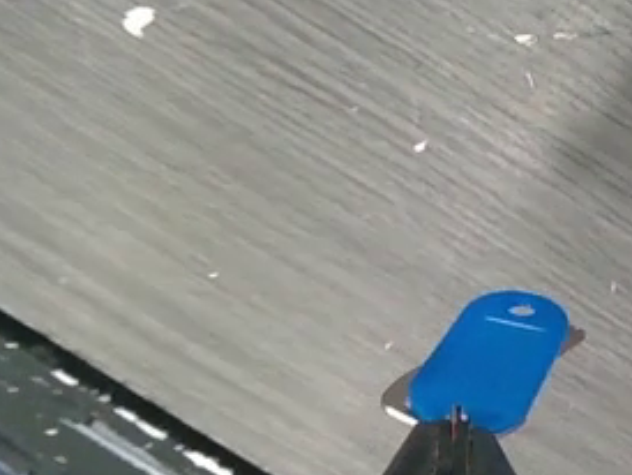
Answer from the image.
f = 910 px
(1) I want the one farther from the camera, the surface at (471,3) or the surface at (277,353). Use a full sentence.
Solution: Looking at the surface at (471,3) and the surface at (277,353), the one further back is the surface at (277,353).
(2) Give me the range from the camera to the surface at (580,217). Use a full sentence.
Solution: From where the picture was taken, the surface at (580,217) is about 22.1 cm away.
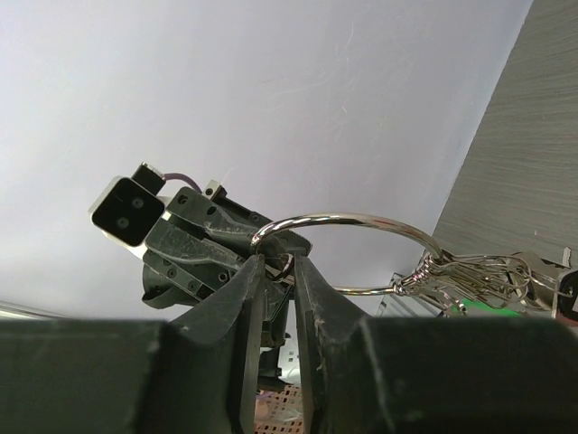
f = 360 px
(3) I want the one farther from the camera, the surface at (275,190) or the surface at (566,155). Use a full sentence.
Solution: Looking at the surface at (275,190) and the surface at (566,155), the one further back is the surface at (275,190).
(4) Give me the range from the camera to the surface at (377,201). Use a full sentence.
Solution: From where the picture was taken, the surface at (377,201) is about 76.6 cm away.
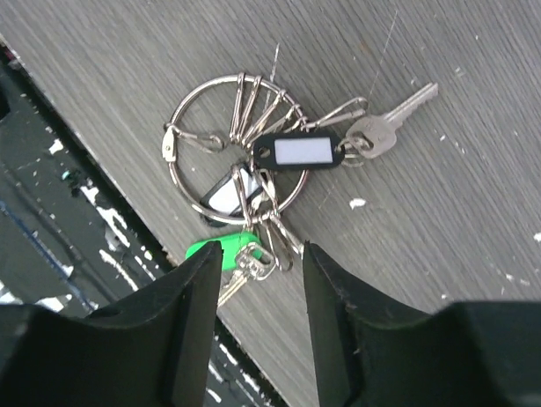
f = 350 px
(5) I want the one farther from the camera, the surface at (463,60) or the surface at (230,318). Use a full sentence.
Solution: Looking at the surface at (463,60) and the surface at (230,318), the one further back is the surface at (230,318).
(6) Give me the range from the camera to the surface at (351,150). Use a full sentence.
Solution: From where the picture was taken, the surface at (351,150) is about 19.4 cm away.
